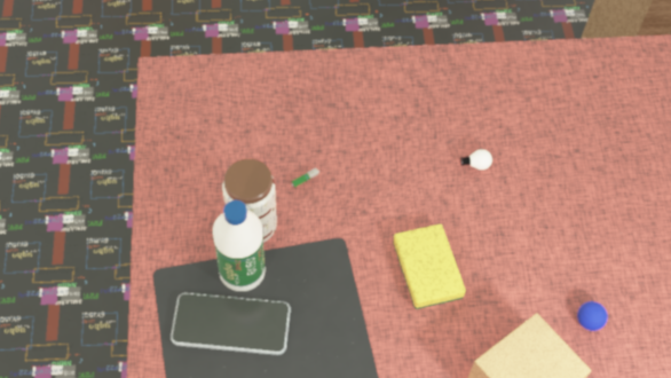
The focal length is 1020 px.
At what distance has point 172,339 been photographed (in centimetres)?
137.3

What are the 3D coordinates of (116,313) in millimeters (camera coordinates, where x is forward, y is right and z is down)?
(2250, -486, 276)

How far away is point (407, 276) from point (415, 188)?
15.6cm

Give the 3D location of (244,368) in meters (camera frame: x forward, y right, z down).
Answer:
(1.364, -0.122, 0.240)

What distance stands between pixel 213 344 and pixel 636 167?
0.684 metres

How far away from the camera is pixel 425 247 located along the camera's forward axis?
1436 mm

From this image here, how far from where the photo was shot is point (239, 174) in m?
1.363

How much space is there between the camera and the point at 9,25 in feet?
8.696

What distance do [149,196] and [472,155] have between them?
0.482 m

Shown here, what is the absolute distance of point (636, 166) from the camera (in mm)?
1543

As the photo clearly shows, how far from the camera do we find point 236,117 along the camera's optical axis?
1.569m

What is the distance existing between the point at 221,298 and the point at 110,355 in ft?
2.906

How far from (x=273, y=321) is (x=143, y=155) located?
339mm

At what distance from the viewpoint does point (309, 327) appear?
1.397 meters

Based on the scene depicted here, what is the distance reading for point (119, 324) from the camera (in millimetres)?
2237

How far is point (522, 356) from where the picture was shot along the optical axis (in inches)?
51.36

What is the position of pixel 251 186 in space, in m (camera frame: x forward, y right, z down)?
(1.355, -0.112, -0.004)
